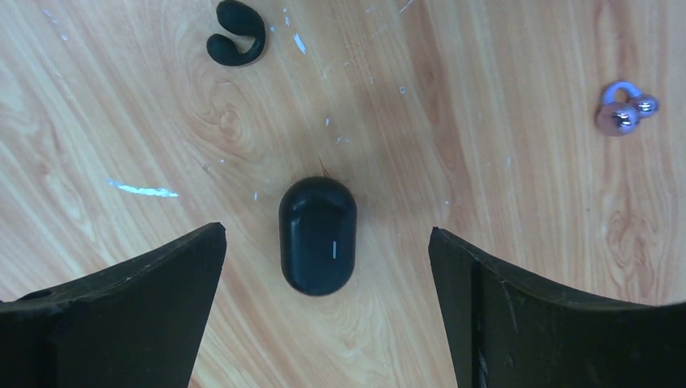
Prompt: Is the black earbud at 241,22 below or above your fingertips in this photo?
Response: above

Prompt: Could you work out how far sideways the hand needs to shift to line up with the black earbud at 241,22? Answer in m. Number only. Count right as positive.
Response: -0.035

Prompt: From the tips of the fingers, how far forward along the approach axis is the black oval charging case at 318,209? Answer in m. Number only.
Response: 0.018

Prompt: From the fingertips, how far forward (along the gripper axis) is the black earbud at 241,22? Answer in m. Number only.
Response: 0.065

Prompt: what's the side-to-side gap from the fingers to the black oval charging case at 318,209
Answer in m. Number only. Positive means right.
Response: -0.004

